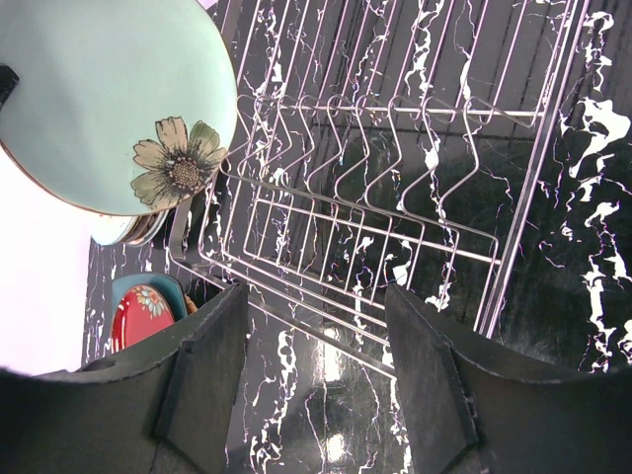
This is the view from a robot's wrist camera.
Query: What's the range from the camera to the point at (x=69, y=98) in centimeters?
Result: ~29.7 cm
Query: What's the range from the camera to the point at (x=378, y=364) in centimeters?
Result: ~35.4 cm
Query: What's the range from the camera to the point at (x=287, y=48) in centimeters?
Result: ~48.2 cm
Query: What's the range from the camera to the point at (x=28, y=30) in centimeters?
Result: ~26.6 cm
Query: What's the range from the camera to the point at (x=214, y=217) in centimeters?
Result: ~53.3 cm
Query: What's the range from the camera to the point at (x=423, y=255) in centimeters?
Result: ~34.0 cm
